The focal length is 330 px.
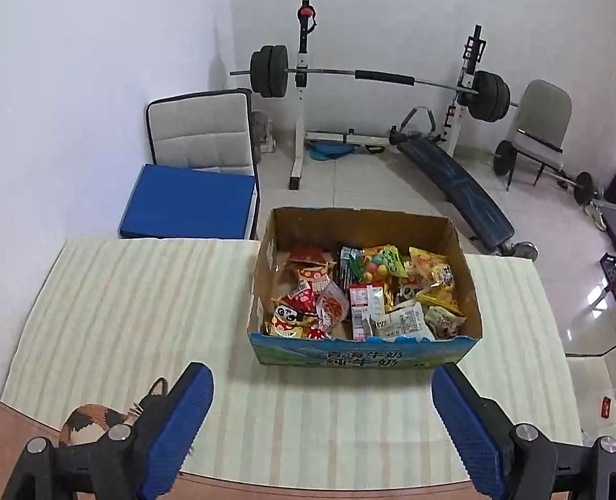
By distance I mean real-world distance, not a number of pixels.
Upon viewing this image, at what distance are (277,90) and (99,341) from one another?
56.95 inches

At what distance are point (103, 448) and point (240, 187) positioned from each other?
3.394 ft

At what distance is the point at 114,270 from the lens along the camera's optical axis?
58.7 centimetres

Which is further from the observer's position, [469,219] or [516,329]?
[469,219]

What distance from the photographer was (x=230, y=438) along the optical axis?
0.40 metres

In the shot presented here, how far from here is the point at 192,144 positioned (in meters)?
1.04

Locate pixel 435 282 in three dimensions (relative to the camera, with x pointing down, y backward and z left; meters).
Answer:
(0.050, -0.479, -0.200)

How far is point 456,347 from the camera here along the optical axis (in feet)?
1.28

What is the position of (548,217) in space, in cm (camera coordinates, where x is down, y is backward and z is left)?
(-24.8, -169.9, -157.2)

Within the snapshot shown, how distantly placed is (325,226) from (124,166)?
72.4 cm

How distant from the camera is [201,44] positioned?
1.25 m

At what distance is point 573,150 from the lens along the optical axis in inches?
69.63

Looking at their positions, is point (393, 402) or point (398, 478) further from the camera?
point (393, 402)

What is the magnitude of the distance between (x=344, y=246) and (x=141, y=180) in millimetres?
771

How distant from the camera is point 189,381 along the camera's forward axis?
0.09 meters

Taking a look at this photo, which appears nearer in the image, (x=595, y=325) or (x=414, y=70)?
(x=595, y=325)

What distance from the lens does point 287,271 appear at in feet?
1.89
